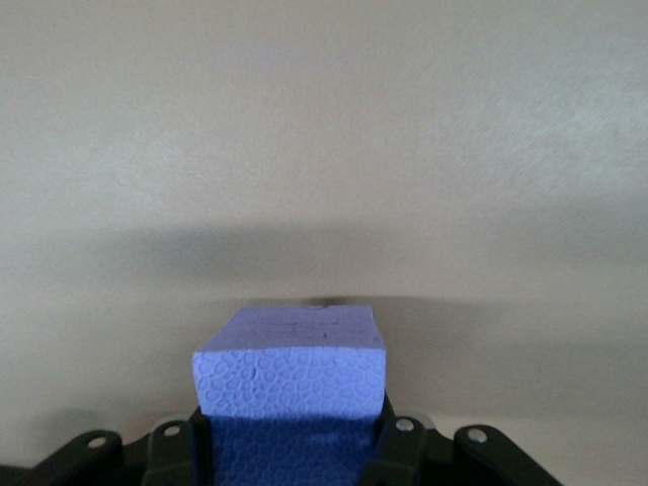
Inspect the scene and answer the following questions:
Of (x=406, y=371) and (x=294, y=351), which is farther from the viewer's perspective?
(x=406, y=371)

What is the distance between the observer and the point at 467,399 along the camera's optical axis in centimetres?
20.1

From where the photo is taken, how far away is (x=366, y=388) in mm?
117

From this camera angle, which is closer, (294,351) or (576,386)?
(294,351)

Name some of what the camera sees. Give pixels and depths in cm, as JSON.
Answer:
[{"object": "purple cube", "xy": [291, 390], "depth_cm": 11.7}]

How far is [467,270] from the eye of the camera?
19.3cm

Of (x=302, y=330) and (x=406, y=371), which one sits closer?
(x=302, y=330)

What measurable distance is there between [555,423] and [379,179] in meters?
0.152

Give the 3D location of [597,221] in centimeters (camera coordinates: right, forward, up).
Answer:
(12.6, 18.1, 1.1)

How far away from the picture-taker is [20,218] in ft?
0.757

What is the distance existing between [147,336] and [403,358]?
0.146 metres

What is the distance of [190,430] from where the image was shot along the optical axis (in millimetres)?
114

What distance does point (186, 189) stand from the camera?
0.211 meters

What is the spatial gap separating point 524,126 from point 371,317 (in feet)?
0.380

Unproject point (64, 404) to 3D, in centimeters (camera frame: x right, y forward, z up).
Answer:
(-16.4, 24.3, -10.0)

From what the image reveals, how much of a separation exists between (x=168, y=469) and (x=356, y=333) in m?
0.065

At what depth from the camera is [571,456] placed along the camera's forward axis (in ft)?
0.644

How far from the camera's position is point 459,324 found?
0.647 feet
